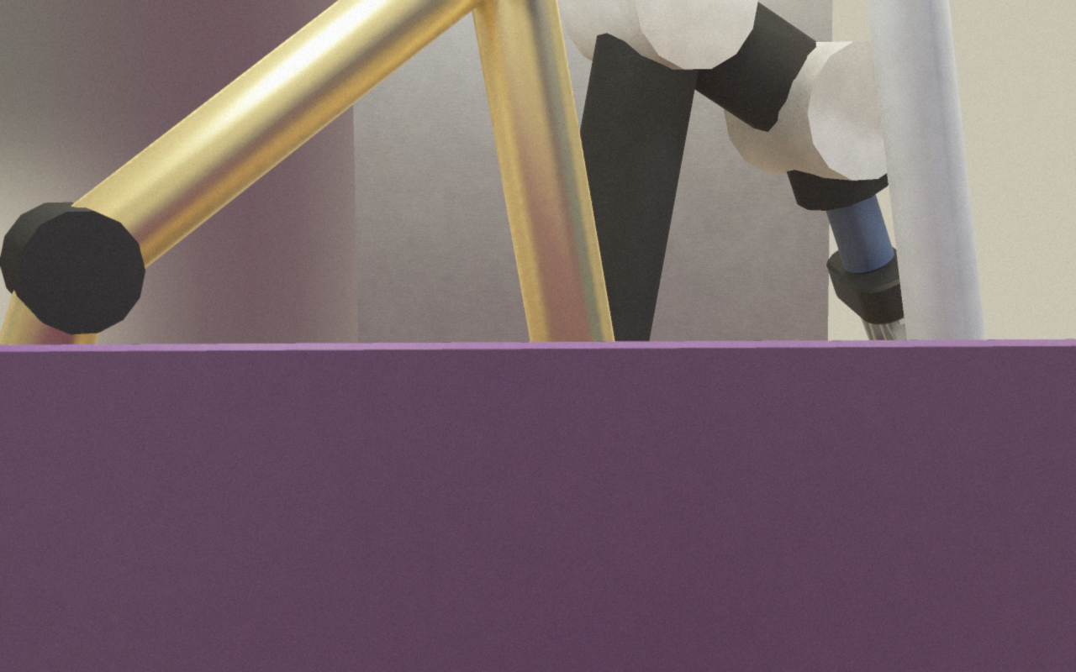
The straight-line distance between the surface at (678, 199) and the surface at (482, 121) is 27 cm.
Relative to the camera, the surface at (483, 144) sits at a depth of 251 cm.
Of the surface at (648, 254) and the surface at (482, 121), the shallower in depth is the surface at (648, 254).
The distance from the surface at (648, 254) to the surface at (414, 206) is 107 cm.
